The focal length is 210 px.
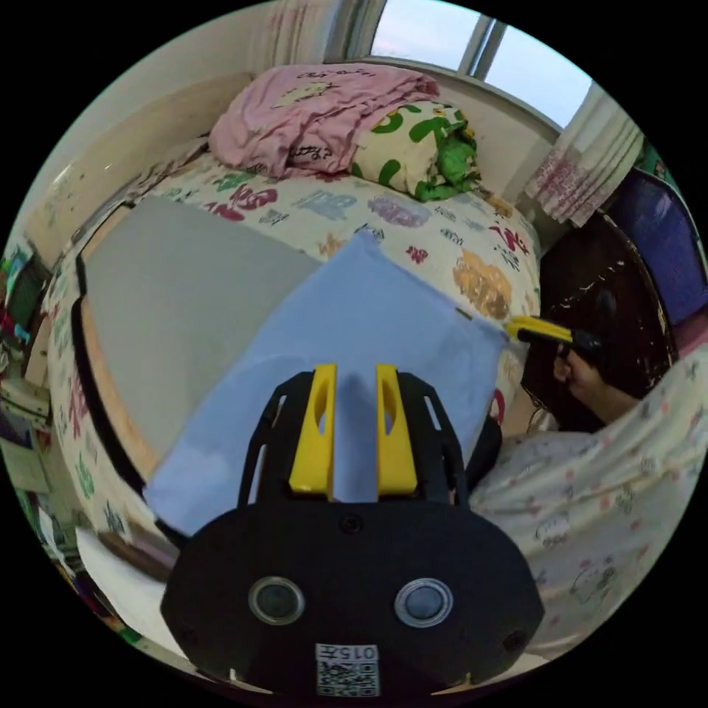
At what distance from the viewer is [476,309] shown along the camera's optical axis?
0.408m

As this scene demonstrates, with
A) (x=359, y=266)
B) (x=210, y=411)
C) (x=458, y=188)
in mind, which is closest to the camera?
(x=210, y=411)

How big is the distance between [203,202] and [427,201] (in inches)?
29.47

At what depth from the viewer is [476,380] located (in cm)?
34.2

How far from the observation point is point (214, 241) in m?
0.378

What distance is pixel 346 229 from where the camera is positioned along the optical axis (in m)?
0.431

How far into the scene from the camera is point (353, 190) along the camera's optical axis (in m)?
0.507

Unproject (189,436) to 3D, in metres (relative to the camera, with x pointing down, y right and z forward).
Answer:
(0.119, -0.263, 0.251)

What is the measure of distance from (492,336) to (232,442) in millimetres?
521

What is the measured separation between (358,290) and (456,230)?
0.431m

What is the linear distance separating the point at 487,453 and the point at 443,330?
9.49 inches

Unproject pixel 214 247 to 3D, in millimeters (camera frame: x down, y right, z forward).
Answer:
(-263, -329, 372)

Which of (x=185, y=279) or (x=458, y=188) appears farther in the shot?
(x=458, y=188)

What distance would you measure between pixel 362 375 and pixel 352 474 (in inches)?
5.75

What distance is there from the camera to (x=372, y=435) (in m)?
0.287

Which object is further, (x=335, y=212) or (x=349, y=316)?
(x=335, y=212)

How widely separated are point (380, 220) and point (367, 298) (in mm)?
275

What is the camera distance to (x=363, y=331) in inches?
13.24

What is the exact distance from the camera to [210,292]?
0.332 meters

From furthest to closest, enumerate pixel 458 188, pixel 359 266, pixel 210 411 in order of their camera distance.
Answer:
pixel 458 188 > pixel 359 266 > pixel 210 411

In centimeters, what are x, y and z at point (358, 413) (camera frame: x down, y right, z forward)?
(7.7, 0.4, 29.5)

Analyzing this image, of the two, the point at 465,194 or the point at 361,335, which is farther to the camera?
the point at 465,194

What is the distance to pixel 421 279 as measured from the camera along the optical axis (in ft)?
1.328
